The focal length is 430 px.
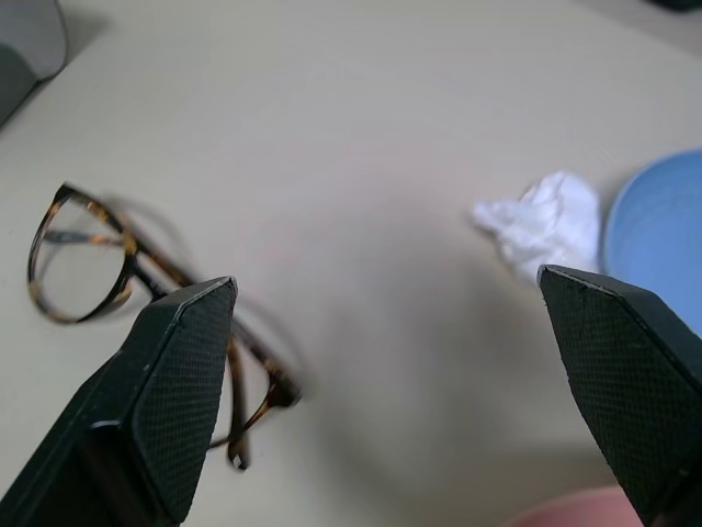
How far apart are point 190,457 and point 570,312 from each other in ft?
0.252

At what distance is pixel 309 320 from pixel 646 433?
0.415 ft

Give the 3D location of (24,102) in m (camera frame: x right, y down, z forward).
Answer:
(-0.174, -0.087, 0.233)

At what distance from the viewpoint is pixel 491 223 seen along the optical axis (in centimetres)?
20.0

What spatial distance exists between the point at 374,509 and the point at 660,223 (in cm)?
19.5

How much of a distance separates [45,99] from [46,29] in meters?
0.044

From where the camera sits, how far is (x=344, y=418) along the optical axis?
0.501 ft

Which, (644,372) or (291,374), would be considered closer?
(644,372)

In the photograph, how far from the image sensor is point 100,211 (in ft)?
0.625

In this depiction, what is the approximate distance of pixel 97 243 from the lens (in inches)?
7.24

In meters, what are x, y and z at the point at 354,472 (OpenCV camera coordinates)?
(0.003, 0.068, 0.139)

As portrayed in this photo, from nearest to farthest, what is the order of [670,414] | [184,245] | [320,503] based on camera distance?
[670,414] → [320,503] → [184,245]

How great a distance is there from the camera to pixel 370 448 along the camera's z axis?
0.146 m

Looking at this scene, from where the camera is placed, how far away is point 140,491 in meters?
0.061

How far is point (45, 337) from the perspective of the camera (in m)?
0.159

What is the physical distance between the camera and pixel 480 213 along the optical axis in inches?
8.15

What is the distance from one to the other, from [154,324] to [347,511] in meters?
0.092

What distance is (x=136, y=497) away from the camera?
0.061 m

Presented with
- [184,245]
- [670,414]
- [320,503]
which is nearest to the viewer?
[670,414]

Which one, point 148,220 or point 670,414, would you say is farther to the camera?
point 148,220

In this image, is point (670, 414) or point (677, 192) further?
point (677, 192)

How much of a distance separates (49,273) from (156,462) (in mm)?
147

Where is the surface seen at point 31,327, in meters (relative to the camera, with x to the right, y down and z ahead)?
(-0.118, 0.024, 0.161)
